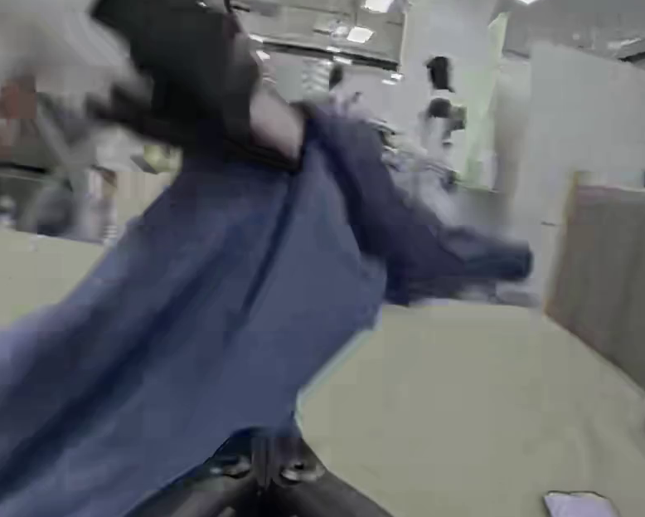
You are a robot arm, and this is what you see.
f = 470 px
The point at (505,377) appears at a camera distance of 0.72 metres.
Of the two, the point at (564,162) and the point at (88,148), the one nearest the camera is the point at (88,148).
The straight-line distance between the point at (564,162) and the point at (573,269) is 2.24 metres.
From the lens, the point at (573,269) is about 1.01 metres away.
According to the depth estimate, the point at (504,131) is 3.33 metres from the camera.
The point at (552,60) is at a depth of 2.74 metres.
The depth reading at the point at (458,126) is 2.87 metres.
